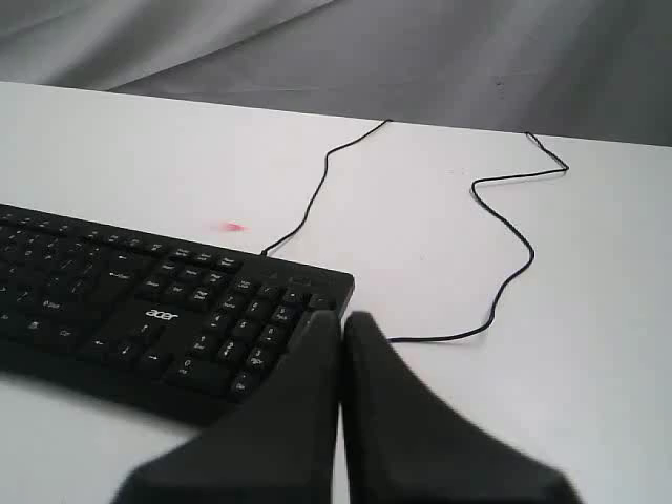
Operator: Sideways distance, fingertips to the keyboard at x=159, y=305?
Robot: Left: 119 mm.
Operator: Along the line the hand is pointing, how far ahead of the fingertips does the keyboard at x=159, y=305 lie?
Robot: ~213 mm.
